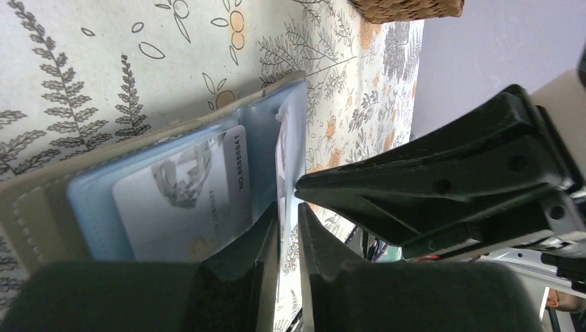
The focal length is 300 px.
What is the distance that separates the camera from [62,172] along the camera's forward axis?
8.2 centimetres

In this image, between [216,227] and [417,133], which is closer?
[216,227]

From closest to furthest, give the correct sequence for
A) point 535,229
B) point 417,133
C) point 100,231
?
1. point 100,231
2. point 535,229
3. point 417,133

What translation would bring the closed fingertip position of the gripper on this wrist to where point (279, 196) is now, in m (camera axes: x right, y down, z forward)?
(-0.005, -0.005, -0.002)

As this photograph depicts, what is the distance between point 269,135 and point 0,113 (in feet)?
0.302

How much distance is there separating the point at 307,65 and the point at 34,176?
159mm

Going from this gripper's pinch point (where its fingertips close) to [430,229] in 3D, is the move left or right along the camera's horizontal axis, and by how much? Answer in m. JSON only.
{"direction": "right", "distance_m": 0.081}

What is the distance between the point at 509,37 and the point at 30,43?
2.318ft

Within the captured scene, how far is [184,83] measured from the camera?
0.115 m

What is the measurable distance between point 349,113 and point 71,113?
0.784 ft

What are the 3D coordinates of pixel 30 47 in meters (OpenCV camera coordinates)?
(-0.066, -0.030, 0.073)

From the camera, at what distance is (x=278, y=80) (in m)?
0.171

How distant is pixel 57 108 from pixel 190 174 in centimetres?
4.1

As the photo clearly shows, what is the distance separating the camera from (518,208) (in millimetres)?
149

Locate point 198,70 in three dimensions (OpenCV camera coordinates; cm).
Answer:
(-3.9, -4.0, 12.0)

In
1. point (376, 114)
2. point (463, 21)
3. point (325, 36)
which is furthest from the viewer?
point (463, 21)

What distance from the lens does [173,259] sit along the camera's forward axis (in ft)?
0.345

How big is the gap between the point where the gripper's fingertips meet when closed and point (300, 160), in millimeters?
44

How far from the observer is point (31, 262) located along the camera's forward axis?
0.081 m

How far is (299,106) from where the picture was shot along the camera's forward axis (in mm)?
169

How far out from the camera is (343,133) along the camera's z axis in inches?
11.24

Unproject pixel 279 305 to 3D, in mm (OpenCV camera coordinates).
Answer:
(-12, 104, 227)

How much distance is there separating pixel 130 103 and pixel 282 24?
0.333 feet

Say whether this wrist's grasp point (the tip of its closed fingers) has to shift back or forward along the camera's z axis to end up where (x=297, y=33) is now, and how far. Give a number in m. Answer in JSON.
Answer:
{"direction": "forward", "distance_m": 0.031}

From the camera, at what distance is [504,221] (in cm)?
15.5

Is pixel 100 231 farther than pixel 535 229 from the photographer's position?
No

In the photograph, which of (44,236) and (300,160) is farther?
(300,160)
